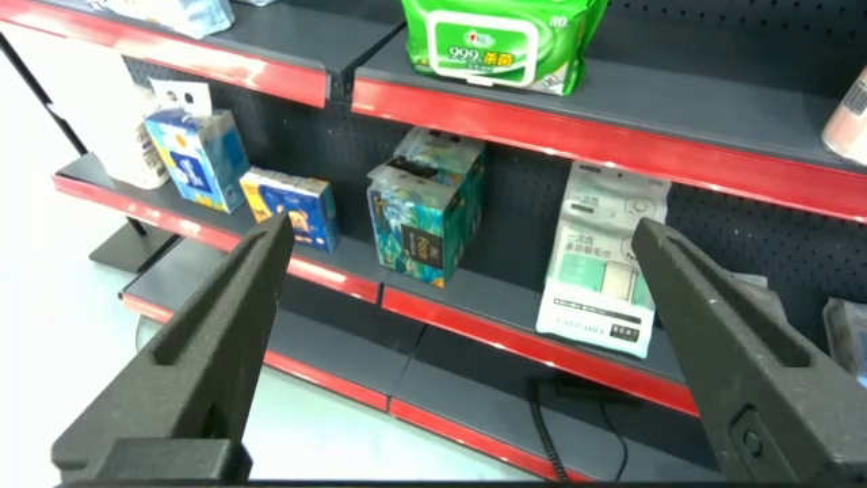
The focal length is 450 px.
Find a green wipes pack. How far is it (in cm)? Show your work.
Pixel: (495, 39)
Endpoints: (407, 47), (587, 47)
Size in pixels = 587 - 407 = 180 px
True size ≈ 18.4 cm
Depth = focal length * true size / size in pixels = 450 * 18.4 / 180 = 46.0 cm
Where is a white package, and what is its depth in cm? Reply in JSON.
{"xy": [604, 258], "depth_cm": 70.0}
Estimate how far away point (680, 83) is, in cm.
48.7
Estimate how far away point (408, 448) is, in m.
0.980
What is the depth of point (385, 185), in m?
0.654
